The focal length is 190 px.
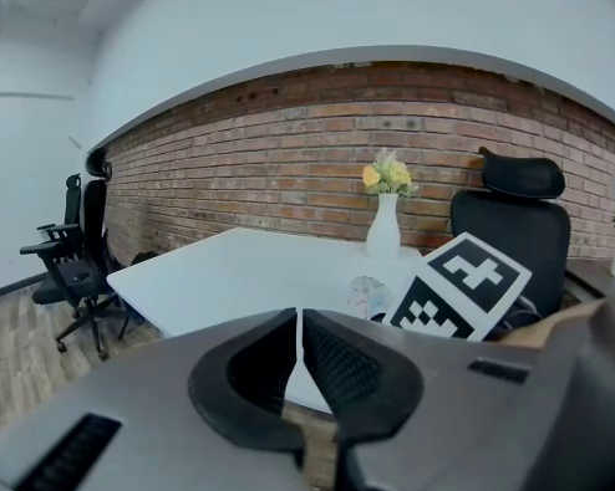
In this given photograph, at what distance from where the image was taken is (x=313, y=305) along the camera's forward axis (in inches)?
14.73

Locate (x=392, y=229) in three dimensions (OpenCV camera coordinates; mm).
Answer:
(255, -44, 538)

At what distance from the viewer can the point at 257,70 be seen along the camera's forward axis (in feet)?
1.709

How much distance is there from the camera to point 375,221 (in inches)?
21.75

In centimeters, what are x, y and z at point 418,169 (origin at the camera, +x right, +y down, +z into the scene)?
(39.9, -25.7, 57.8)

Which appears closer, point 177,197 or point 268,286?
point 268,286

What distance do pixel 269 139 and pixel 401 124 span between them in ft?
1.723

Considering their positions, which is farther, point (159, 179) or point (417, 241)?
point (159, 179)

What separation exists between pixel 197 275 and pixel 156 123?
1234 millimetres

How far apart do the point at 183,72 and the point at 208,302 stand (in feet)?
3.459

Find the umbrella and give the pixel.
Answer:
(370, 298)

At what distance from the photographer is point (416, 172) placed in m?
0.584

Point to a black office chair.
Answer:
[508, 215]

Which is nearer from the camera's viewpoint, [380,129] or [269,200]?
[380,129]

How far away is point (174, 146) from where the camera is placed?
880 mm

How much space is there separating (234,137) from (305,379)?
92.0cm

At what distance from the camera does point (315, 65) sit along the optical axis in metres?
0.503

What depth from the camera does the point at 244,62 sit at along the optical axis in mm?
489

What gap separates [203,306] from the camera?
1.116 feet
